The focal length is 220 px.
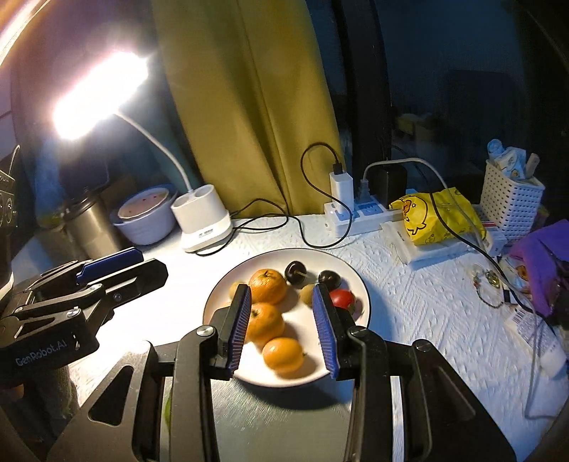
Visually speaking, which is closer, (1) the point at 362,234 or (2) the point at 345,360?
(2) the point at 345,360

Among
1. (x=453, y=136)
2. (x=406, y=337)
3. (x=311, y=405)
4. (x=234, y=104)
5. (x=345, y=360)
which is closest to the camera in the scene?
(x=345, y=360)

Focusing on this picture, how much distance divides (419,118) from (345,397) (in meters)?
0.455

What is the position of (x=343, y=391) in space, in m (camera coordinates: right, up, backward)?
(0.055, -0.143, -0.154)

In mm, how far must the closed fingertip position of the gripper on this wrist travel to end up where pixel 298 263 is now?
134

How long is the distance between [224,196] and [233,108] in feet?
0.596

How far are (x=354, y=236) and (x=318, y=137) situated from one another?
0.163 m

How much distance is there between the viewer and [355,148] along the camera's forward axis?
37.1 centimetres

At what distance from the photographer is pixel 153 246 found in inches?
15.60

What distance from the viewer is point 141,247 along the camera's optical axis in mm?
397

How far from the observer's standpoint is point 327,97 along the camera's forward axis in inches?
9.84

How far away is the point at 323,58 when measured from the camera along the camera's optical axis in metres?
0.283

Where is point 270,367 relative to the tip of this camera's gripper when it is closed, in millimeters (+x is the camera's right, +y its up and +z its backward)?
(-11, -85, -41)

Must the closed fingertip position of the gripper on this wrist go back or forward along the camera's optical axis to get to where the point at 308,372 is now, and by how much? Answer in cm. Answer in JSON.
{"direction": "forward", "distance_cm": 3.8}

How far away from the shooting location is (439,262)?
0.807 ft

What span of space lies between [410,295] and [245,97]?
344 mm

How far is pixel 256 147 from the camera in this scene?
325 millimetres

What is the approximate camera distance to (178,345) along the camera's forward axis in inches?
2.58

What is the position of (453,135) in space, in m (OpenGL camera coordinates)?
(0.356, 0.203, -0.318)

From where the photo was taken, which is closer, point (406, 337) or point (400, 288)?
point (406, 337)

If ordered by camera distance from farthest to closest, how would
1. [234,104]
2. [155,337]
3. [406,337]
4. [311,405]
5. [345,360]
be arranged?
1. [234,104]
2. [155,337]
3. [406,337]
4. [311,405]
5. [345,360]

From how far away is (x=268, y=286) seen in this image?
23.0 centimetres

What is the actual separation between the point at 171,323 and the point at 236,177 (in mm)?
267

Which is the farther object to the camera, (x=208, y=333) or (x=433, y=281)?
(x=433, y=281)

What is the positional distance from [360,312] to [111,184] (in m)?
0.535

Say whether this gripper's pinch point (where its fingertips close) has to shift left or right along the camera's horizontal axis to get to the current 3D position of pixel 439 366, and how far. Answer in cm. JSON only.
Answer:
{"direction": "right", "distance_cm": 5.4}

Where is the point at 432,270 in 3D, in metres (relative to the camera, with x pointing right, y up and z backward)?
(0.201, -0.050, -0.239)
